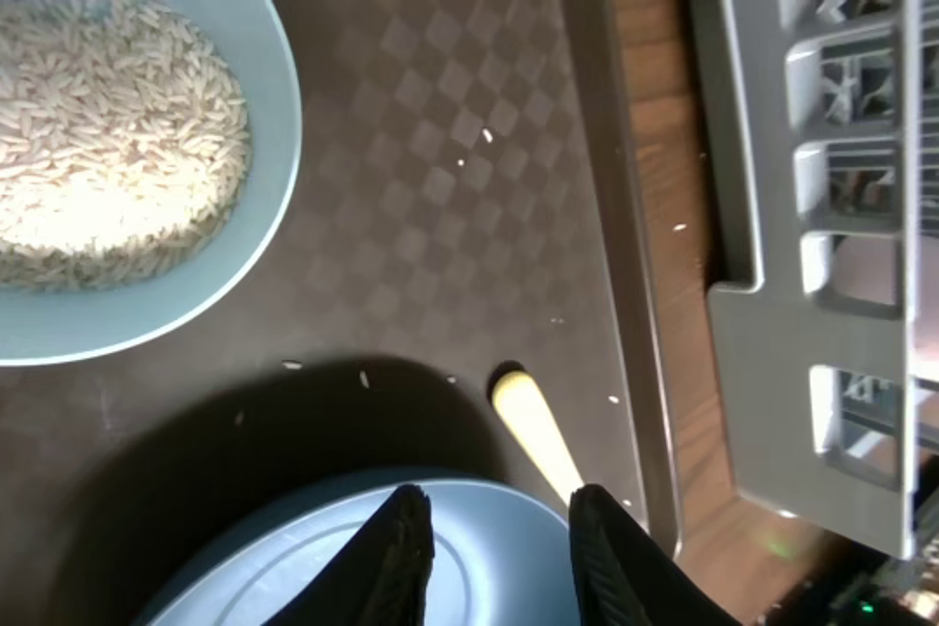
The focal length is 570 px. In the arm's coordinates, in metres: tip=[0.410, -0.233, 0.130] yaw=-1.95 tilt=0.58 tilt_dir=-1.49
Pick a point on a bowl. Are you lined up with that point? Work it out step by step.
Bowl: at (0, 327)
Spot straight below the gripper: (309, 338)
Gap right in the image ≈ -0.081 m
Gap up in the image ≈ 0.019 m
Image right, in the arm's axes = (cos(yaw), sin(yaw)) = (cos(-1.95), sin(-1.95)) = (-0.370, -0.929)
Image up, in the arm's axes = (-sin(yaw), cos(yaw)) = (0.929, -0.370)
Move = gap right × image right + gap up × image up = -0.081 × (-0.370, -0.929) + 0.019 × (0.929, -0.370) = (0.048, 0.068) m
Target = tip + move = (0.410, -0.233) + (0.048, 0.068) = (0.458, -0.165) m
Distance to move = √(0.048² + 0.068²) = 0.083 m
Lined up (within 0.02 m)? 0.083 ≥ 0.02, so no
